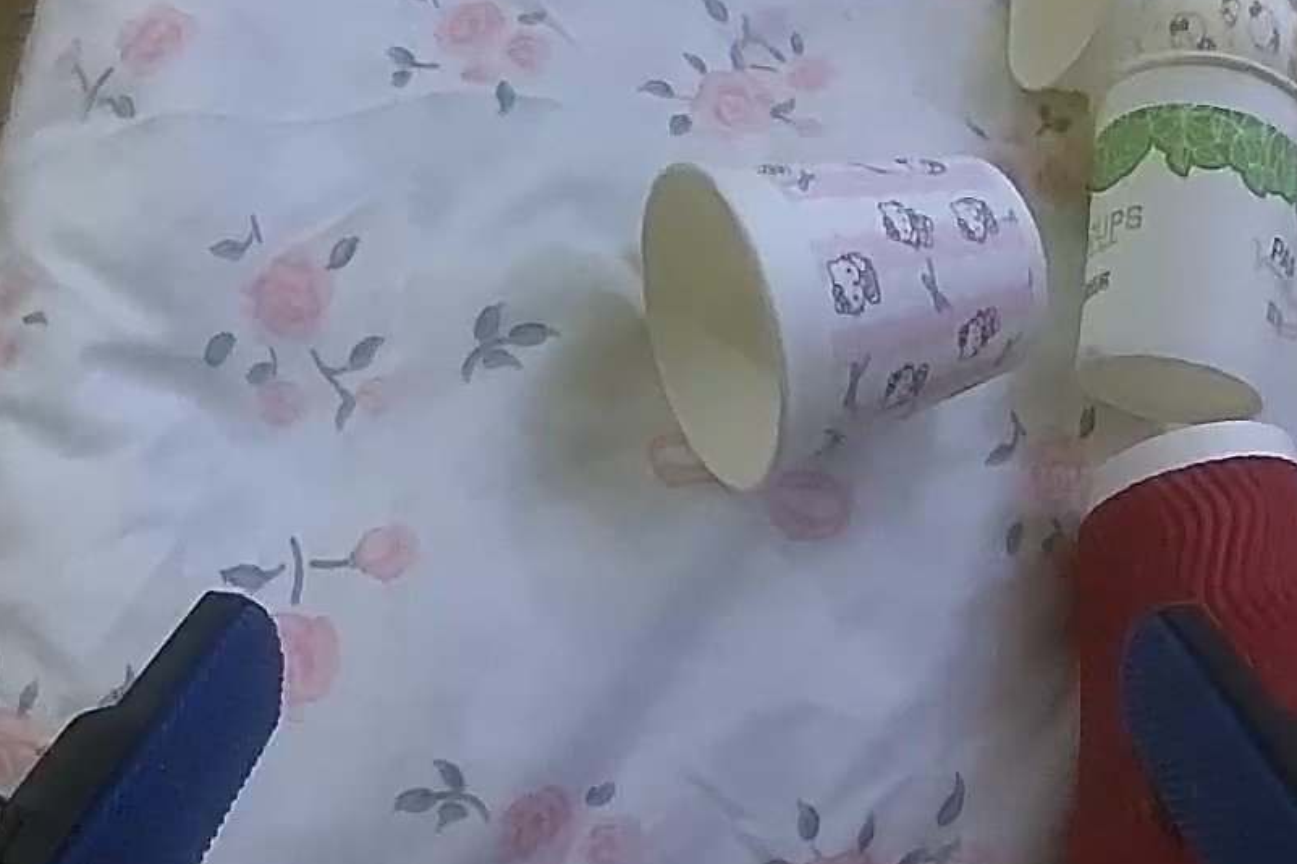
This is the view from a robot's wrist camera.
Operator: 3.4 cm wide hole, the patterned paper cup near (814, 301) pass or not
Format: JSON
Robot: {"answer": false}
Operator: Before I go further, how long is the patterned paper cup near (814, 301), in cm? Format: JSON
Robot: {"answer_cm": 8.7}
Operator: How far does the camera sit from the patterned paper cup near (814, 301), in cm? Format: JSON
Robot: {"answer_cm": 17.9}
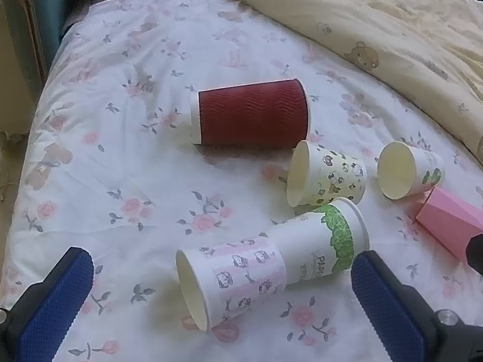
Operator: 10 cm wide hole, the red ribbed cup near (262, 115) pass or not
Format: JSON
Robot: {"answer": true}
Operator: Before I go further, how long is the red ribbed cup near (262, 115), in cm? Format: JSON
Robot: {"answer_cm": 12.4}
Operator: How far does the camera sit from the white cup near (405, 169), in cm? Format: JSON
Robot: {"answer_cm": 31.5}
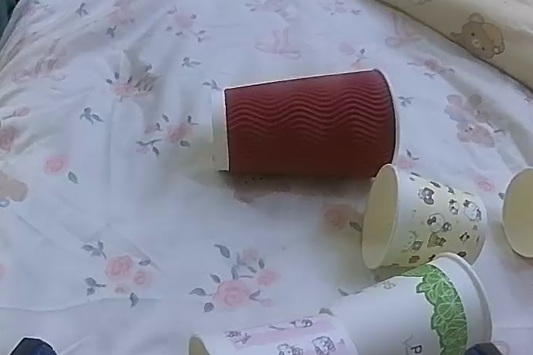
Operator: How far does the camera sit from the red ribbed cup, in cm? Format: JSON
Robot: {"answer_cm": 31.5}
